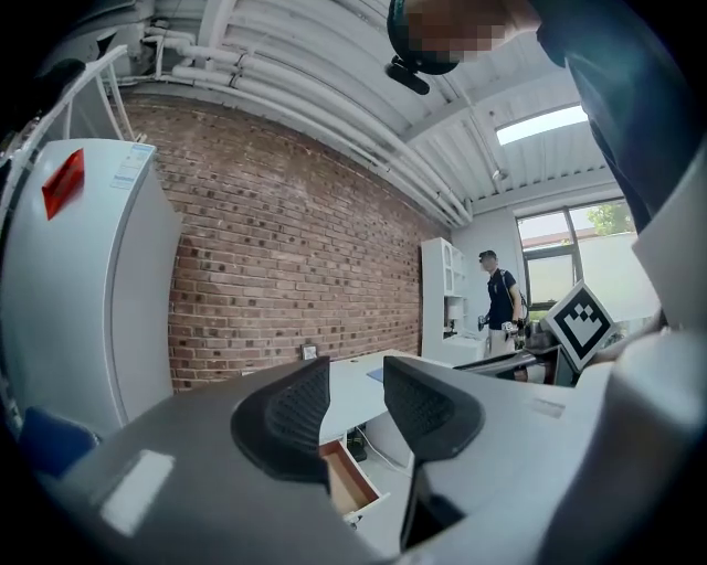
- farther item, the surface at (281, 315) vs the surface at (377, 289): The surface at (377, 289)
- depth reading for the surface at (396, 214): 1.74 meters
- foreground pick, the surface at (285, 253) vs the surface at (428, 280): The surface at (285, 253)
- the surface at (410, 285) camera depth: 1.76 meters
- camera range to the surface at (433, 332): 1.62 meters
